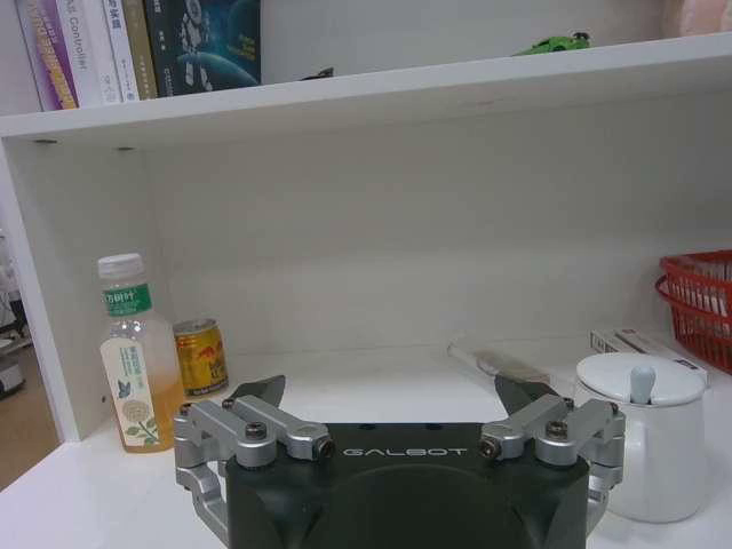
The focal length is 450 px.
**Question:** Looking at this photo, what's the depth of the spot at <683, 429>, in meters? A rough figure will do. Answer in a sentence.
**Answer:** The range from the camera to the spot at <683, 429> is 0.30 meters.

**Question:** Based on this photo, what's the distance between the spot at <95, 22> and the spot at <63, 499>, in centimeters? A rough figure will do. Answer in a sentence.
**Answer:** Between the spot at <95, 22> and the spot at <63, 499>, the distance is 46 centimeters.

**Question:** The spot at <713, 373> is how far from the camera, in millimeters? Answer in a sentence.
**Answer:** From the lens, the spot at <713, 373> is about 521 millimeters away.

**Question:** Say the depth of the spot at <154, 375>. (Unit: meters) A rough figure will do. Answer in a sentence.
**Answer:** Along the camera's viewing axis, the spot at <154, 375> is 0.45 meters out.

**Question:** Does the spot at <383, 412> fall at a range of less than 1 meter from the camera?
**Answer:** yes

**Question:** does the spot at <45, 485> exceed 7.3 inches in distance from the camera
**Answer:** yes

